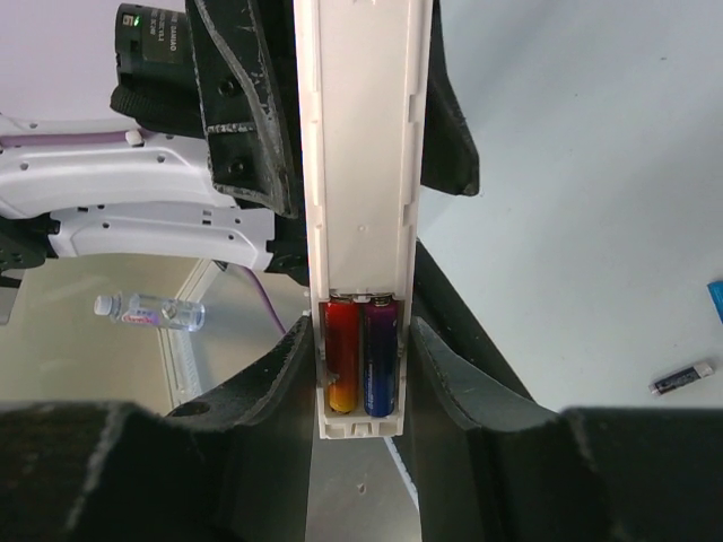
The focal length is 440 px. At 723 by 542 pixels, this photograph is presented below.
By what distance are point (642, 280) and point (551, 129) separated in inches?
6.77

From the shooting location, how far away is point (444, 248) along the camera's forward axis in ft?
1.632

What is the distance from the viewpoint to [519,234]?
436 mm

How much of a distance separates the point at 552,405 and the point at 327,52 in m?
0.369

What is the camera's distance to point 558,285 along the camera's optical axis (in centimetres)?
40.0

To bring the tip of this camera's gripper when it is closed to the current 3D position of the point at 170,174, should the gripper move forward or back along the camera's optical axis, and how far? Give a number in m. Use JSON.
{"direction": "forward", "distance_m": 0.165}

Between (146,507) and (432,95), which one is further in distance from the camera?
(432,95)

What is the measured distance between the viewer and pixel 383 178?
12.0cm

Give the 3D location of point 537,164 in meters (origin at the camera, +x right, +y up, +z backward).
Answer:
(0.169, 0.109, -0.436)

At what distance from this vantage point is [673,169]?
351mm

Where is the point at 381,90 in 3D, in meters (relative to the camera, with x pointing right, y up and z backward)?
(0.004, 0.045, -0.109)

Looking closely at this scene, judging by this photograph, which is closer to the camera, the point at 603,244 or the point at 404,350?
the point at 404,350

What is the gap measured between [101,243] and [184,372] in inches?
20.78

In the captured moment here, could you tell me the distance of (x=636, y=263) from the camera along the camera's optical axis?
35.7cm

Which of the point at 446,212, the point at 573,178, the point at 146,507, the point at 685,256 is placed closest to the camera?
the point at 146,507

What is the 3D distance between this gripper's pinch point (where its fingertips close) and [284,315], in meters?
0.547

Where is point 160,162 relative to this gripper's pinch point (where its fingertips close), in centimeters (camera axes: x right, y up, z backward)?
(-14.5, 9.6, -16.3)

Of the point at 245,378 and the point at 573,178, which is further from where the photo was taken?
the point at 573,178

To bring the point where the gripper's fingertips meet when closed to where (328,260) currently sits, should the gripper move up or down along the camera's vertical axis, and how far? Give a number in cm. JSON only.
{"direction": "up", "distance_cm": 2.1}

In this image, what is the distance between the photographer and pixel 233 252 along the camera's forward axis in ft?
1.435

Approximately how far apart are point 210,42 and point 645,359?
1.187ft

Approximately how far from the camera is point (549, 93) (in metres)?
0.440

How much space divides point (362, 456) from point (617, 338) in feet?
1.085

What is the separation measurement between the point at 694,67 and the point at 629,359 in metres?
0.243

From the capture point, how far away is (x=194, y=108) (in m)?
0.249

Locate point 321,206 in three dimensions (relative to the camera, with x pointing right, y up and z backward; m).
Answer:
(-0.012, 0.019, -0.123)

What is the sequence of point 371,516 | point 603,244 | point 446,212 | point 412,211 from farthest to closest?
1. point 446,212
2. point 603,244
3. point 412,211
4. point 371,516
